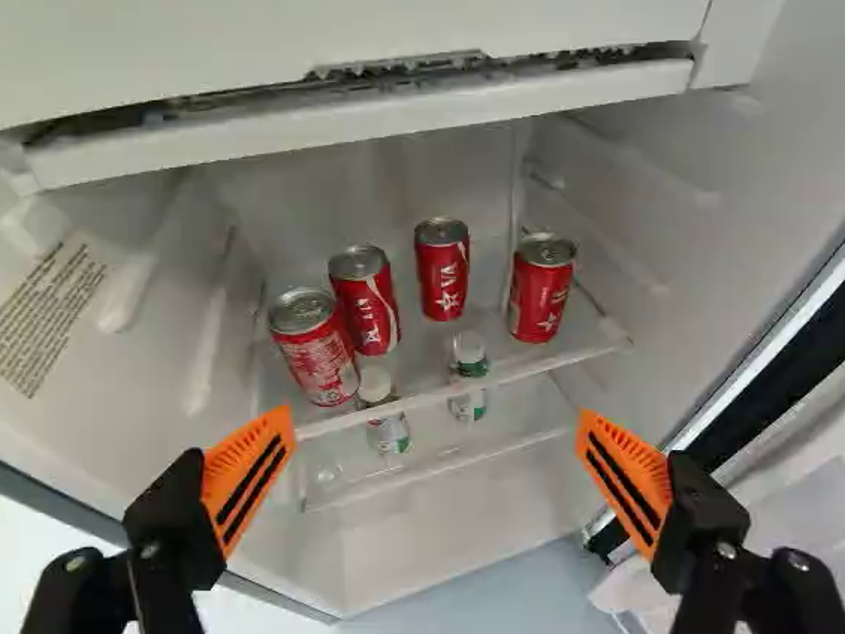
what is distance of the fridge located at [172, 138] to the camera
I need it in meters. roughly 0.15 meters
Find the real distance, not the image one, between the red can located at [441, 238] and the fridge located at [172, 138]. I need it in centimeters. roughly 23 centimeters
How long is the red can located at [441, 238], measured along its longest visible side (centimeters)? roughly 11 centimeters
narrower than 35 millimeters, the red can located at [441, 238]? no
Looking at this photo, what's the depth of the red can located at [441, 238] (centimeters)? roughly 35 centimeters
